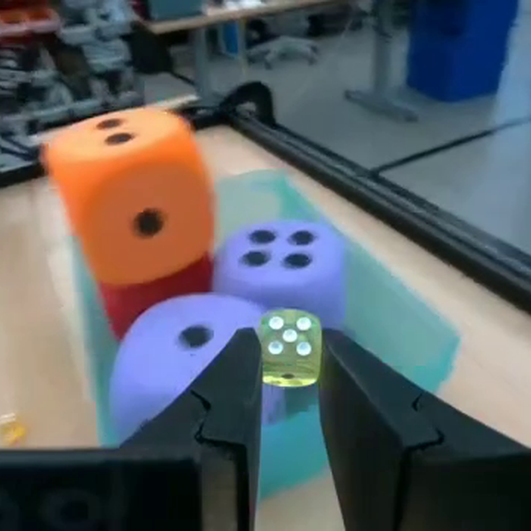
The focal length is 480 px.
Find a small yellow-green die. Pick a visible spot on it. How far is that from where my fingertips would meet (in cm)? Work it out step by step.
Where the fingertips would meet: at (286, 349), depth ≈ 10.9 cm
Small yellow-green die: at (285, 351), depth ≈ 10.7 cm
Ahead = object depth - fingertip depth = 10.7 - 10.9 = -0.2 cm
Right of the fingertips ≈ 0.0 cm
Down from the fingertips ≈ 0.0 cm
Total distance = √(ahead² + right² + down²) = √((-0.2)² + 0.0² + 0.0²) = 0.2 cm
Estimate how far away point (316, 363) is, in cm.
10.6
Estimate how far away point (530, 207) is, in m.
1.883
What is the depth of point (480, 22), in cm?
253.7
